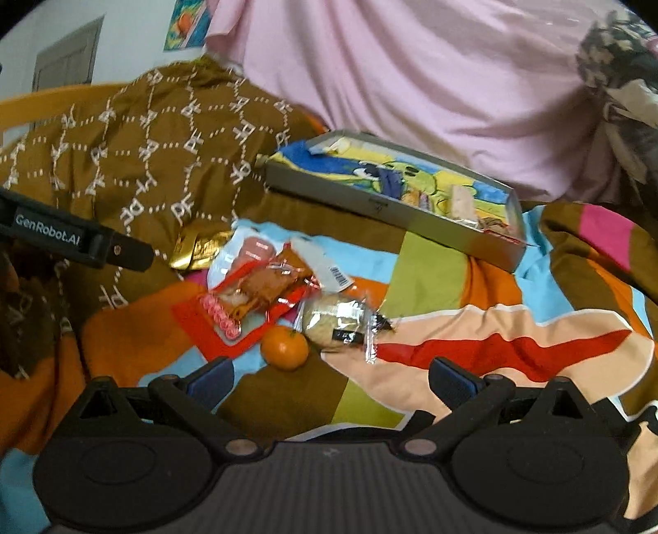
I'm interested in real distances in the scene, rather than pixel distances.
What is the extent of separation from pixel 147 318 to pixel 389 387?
19.8cm

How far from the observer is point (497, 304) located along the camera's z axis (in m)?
0.273

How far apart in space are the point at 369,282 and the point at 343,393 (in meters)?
0.126

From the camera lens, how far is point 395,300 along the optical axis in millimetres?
289

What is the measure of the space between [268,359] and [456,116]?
1.665 feet

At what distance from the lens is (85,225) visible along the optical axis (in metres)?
0.092

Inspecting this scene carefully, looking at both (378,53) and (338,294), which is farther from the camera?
(378,53)

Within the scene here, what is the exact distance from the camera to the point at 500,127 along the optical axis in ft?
1.425

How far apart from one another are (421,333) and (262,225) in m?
0.215

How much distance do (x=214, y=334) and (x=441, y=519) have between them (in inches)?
8.57

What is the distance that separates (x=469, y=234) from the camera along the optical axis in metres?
0.303

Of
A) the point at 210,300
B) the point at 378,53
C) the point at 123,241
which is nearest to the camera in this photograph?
the point at 123,241

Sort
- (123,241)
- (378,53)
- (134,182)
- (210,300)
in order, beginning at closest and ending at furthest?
1. (123,241)
2. (210,300)
3. (134,182)
4. (378,53)

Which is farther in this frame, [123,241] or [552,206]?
[552,206]

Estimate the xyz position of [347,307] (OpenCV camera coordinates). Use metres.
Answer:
(0.013, 0.018, 0.249)

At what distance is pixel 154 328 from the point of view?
208 millimetres

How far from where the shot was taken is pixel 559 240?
1.025ft

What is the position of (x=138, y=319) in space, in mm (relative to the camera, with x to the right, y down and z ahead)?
(-153, 27, 206)

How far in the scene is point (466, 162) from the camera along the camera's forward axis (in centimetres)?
46.6

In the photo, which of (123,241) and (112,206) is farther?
(112,206)

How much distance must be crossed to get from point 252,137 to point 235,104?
8.4 centimetres

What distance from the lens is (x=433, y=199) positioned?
41.4 cm

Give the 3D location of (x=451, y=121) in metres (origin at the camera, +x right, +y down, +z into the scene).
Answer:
(0.213, -0.292, 0.457)
